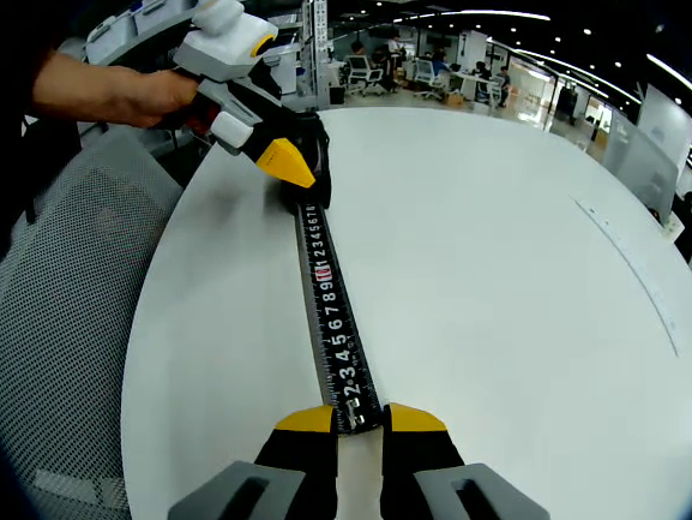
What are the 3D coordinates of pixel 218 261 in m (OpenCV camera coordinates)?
(-0.111, -0.001, 0.202)

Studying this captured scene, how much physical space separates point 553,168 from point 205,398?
2.023 feet

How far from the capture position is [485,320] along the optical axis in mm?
156

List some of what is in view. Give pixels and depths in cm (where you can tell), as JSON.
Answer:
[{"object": "case", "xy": [311, 160], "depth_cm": 20.3}, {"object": "grey mesh chair", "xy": [60, 334]}, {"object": "blade", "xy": [330, 315], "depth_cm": 14.7}]

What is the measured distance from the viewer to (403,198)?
0.252 m

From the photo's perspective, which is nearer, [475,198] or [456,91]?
[475,198]

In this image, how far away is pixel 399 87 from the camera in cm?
390.1

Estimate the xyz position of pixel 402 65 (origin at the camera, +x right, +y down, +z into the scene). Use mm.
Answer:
(951, -3628, 3606)

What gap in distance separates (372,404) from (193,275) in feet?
0.580

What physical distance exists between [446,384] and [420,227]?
0.456 ft

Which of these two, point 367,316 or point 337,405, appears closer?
point 337,405

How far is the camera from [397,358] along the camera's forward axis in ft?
0.465

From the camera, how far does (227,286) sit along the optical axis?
0.600 ft

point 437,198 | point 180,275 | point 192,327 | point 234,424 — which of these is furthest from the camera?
point 437,198

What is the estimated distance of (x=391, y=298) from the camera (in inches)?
6.74

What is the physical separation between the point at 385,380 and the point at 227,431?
0.100 metres

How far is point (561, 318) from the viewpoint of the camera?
0.149 m

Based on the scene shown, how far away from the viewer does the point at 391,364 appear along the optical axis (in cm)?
13.9
